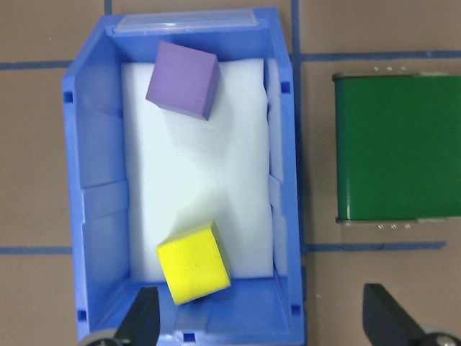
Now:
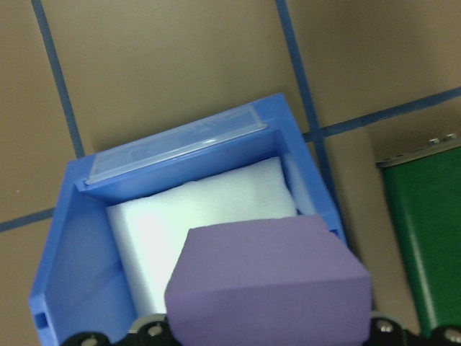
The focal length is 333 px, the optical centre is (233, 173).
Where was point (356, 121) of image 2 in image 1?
[329, 55]
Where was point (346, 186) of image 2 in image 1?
[307, 103]
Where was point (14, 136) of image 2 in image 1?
out of view
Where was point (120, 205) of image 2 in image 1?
[132, 64]
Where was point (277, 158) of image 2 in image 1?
[262, 60]
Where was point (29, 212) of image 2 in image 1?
[54, 58]
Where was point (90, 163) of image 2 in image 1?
[119, 19]
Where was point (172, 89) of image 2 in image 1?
out of view
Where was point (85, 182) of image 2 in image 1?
[113, 29]
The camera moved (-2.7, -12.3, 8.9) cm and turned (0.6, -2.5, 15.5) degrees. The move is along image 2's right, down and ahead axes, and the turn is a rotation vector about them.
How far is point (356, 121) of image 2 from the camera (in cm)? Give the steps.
In image 1: (329, 55)
Lens distortion: small
With the camera's turn undone = (329, 55) rotated by (-0.6, 2.5, -15.5) degrees = (309, 34)
Shift in y = 34 - 121 = -87 px
Pixels from centre = 34 - 173 = -139 px
Depth = (focal length * move down - pixels from centre * move ahead) / shift = (333 * (-12.3) - (-139) * 8.9) / (-87) = (-4095.9 - (-1237.1)) / (-87) = -2858.8 / (-87) = 32.9 cm
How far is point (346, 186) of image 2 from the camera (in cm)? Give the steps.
In image 1: (307, 103)
Lens distortion: small
With the camera's turn undone = (307, 103) rotated by (-0.6, 2.5, -15.5) degrees = (301, 87)
Shift in y = 87 - 186 = -99 px
Pixels from centre = 87 - 173 = -86 px
Depth = (focal length * move down - pixels from centre * move ahead) / shift = (333 * (-12.3) - (-86) * 8.9) / (-99) = (-4095.9 - (-765.4)) / (-99) = -3330.5 / (-99) = 33.6 cm
